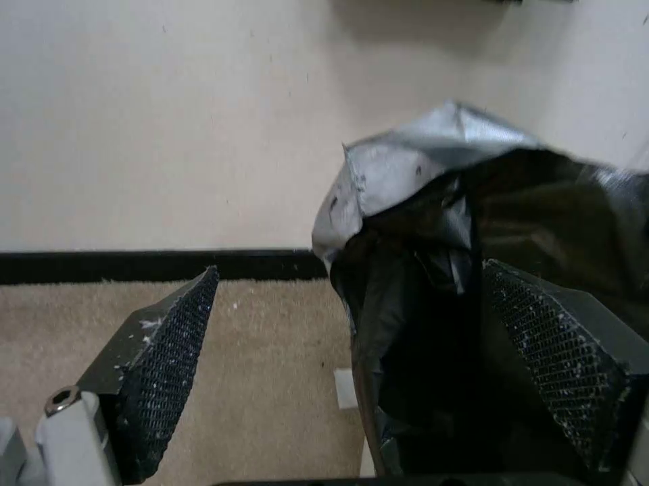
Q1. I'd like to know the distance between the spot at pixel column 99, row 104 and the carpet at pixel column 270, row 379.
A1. ~0.382 m

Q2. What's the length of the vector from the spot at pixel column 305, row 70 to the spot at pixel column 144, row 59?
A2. ~0.213 m

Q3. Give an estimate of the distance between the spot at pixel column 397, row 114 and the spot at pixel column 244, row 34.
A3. ~0.242 m

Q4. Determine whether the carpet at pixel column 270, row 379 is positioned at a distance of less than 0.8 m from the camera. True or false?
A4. true

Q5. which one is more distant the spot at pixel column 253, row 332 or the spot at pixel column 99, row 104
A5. the spot at pixel column 253, row 332

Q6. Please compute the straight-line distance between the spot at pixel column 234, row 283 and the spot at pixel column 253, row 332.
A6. ~0.098 m

